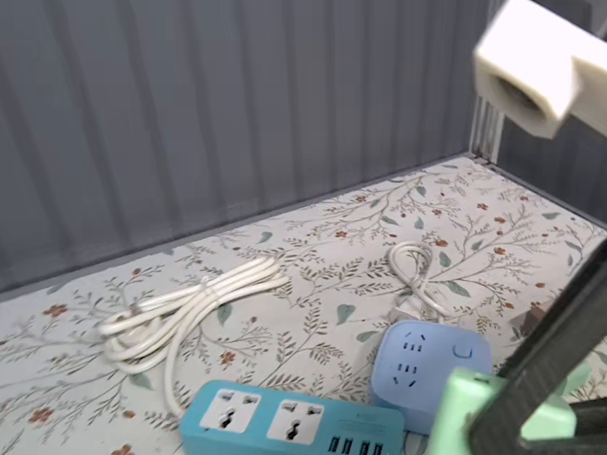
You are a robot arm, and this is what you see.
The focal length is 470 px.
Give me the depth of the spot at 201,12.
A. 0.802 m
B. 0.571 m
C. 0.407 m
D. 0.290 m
B
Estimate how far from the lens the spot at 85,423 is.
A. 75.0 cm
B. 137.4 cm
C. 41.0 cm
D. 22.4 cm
C
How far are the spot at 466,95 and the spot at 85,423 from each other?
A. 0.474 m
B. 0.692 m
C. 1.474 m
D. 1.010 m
B
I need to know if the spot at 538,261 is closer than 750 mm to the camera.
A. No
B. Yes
B
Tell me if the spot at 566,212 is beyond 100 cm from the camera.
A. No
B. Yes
A
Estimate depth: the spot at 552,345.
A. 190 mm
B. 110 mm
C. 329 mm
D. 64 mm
B
